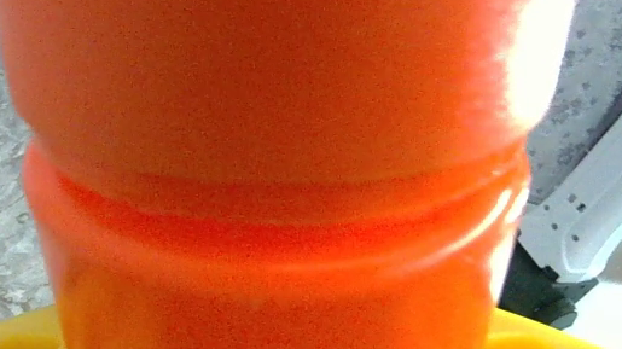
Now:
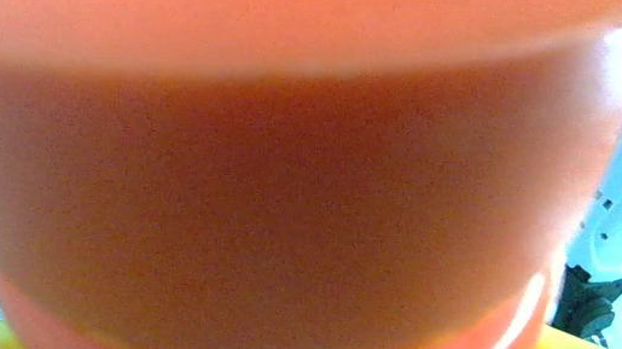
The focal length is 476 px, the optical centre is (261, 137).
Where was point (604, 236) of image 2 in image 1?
[575, 238]
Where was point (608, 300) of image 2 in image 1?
[572, 300]
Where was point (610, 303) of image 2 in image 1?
[573, 304]
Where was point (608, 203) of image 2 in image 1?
[581, 207]
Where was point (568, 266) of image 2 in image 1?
[538, 266]
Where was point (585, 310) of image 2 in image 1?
[550, 310]
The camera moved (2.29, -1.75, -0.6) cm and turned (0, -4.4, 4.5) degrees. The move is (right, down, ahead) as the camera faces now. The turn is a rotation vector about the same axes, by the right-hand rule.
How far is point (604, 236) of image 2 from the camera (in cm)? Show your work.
Match in image 1: (575, 238)
Lens distortion: small
Without the rotation = (575, 238) rotated by (0, 4.4, -4.5) degrees = (638, 216)
Parallax in x = 638 - 604 = 34 px
Pixels from centre = 638 - 261 = 377 px
Depth = (focal length × move right - pixels from centre × move ahead) / parallax = (476 × 2.29 - 377 × (-0.6)) / 34 = (1090.04 - (-226.2)) / 34 = 1316.24 / 34 = 38.7 cm
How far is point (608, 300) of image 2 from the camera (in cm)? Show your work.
Match in image 1: (572, 300)
Lens distortion: small
Without the rotation = (572, 300) rotated by (0, 4.4, -4.5) degrees = (640, 281)
Parallax in x = 640 - 608 = 32 px
Pixels from centre = 640 - 261 = 379 px
Depth = (focal length × move right - pixels from centre × move ahead) / parallax = (476 × 2.29 - 379 × (-0.6)) / 32 = (1090.04 - (-227.4)) / 32 = 1317.44 / 32 = 41.2 cm
